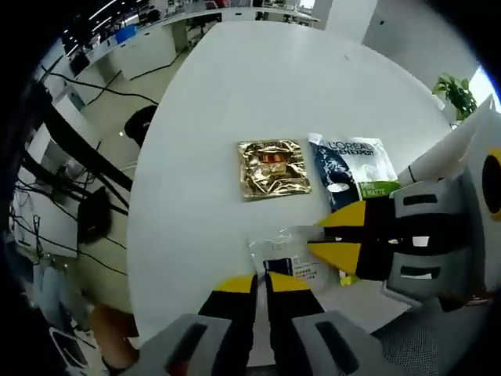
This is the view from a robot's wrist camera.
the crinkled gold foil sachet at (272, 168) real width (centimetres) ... 6
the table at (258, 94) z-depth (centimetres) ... 19
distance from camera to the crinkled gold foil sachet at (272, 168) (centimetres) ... 15
